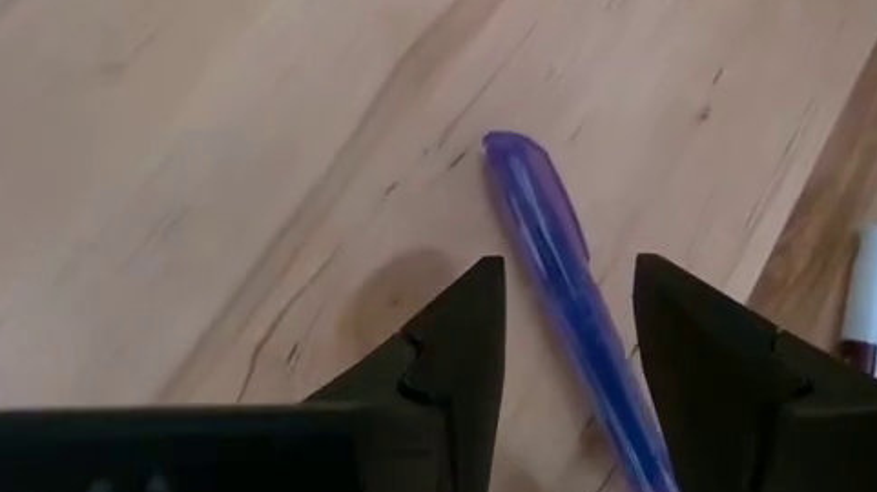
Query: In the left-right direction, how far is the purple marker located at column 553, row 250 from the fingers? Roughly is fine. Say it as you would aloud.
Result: four millimetres left
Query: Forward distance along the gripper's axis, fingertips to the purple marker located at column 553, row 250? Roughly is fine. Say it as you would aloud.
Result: sixteen millimetres
